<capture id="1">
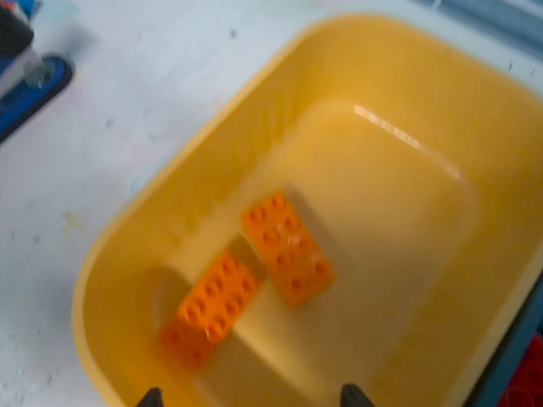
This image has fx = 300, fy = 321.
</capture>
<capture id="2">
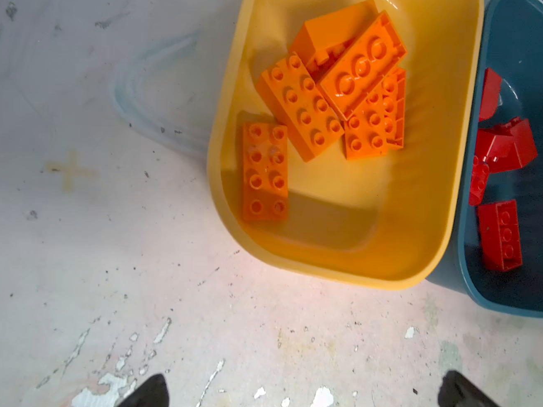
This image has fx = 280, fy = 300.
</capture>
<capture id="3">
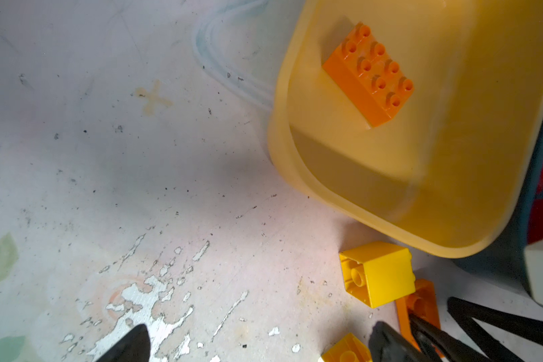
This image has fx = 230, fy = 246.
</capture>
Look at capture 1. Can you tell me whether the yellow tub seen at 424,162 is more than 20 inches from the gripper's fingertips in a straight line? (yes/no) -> No
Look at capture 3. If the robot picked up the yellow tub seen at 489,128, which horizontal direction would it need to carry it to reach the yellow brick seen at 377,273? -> left
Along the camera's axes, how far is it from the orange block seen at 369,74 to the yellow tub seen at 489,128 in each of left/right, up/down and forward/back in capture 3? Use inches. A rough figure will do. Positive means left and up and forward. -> (-3, -1, 0)
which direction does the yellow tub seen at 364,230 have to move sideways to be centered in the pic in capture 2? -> left
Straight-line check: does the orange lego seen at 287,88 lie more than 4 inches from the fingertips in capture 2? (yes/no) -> Yes
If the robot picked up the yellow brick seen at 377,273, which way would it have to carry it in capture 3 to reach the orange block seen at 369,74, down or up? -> up
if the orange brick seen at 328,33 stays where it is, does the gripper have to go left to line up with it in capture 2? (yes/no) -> No
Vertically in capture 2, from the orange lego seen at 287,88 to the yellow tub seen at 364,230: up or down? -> down
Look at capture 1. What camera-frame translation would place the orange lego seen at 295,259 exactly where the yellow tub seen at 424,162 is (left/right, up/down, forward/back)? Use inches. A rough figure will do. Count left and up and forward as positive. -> (-4, 3, 2)
